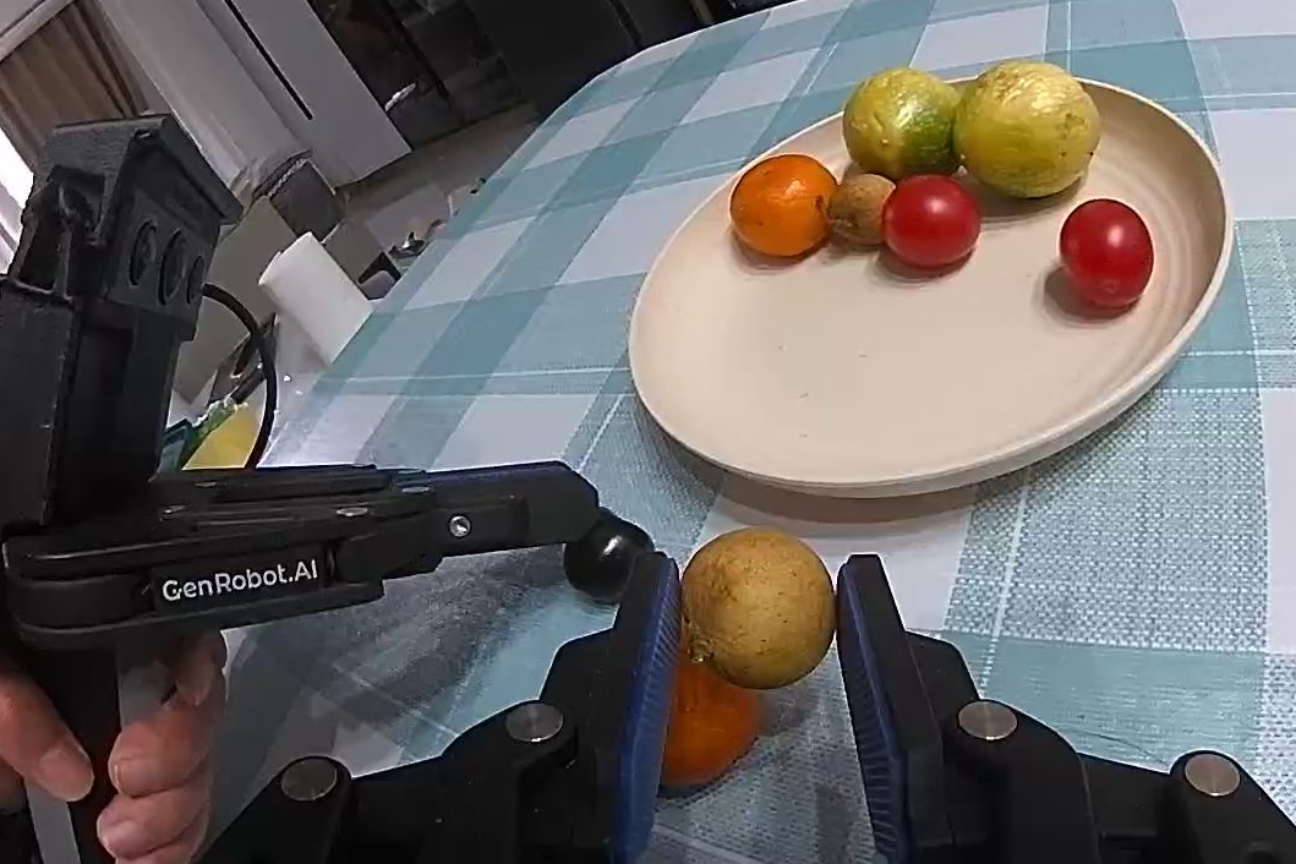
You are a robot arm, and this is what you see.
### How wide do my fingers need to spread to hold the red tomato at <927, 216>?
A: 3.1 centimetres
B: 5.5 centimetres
A

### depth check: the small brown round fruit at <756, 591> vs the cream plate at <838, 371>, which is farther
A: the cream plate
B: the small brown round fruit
A

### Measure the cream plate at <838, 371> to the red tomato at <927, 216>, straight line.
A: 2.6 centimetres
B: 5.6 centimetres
B

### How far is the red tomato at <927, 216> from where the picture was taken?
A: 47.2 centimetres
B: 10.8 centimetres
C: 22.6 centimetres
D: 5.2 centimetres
C

